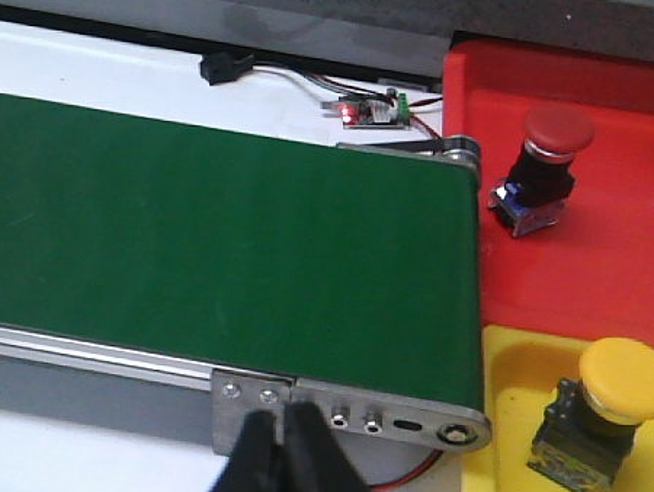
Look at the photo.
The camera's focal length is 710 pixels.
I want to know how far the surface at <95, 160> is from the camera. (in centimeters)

35.9 cm.

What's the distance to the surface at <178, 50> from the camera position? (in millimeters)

560 mm.

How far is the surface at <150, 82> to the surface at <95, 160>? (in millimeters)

186 mm.

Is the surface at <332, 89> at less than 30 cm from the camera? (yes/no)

No.

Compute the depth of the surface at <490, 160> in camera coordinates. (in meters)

0.497 m.

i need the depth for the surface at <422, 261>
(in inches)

13.3 in.

